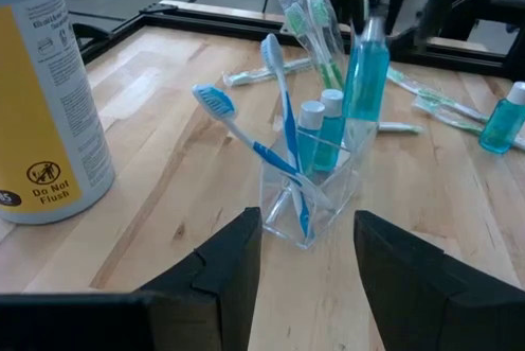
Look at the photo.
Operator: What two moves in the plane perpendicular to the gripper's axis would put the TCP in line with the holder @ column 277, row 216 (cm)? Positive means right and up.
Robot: [-1.0, -10.8]
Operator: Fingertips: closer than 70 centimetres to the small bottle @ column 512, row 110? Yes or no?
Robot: yes
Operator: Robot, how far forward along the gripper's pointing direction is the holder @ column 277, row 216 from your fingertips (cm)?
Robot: 20.1
